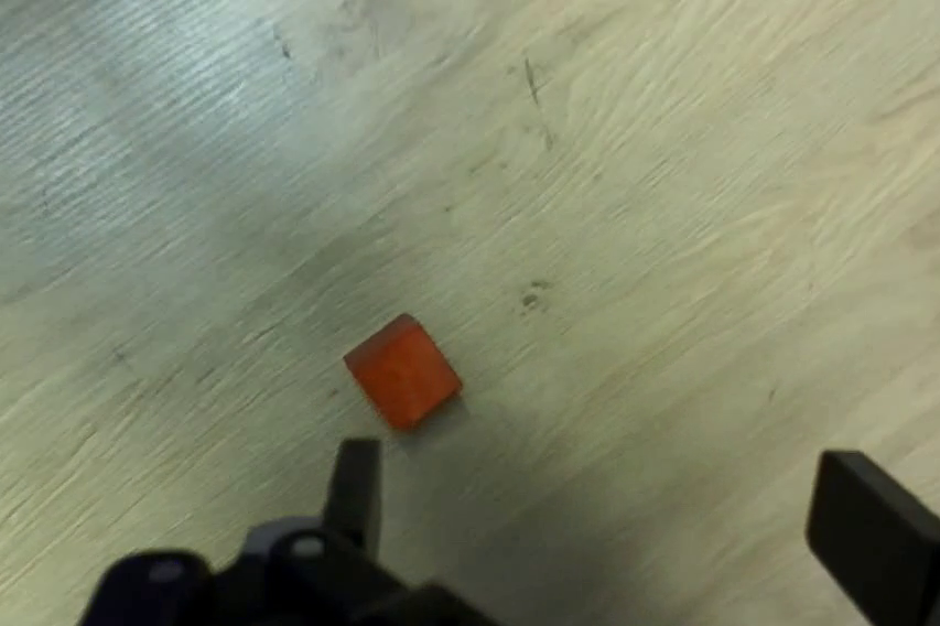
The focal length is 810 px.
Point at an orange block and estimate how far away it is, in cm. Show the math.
Pixel: (401, 370)
Endpoints: (375, 334), (431, 412)
Apparent size = √((431 − 375)² + (412 − 334)²) = 96 px
Actual size ≈ 4.7 cm
Depth = focal length × actual size / apparent size = 810 × 4.7 / 96 = 39.7 cm
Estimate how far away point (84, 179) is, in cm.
36.6
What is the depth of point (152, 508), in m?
0.395
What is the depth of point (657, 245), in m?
0.427
